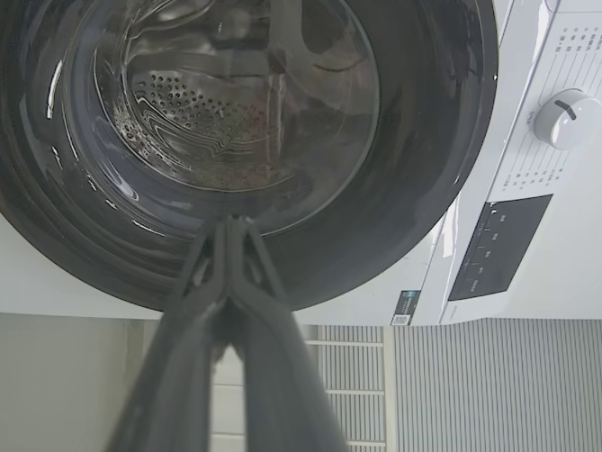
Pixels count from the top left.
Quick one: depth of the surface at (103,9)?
approx. 377 mm
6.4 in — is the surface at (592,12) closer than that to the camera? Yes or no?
no
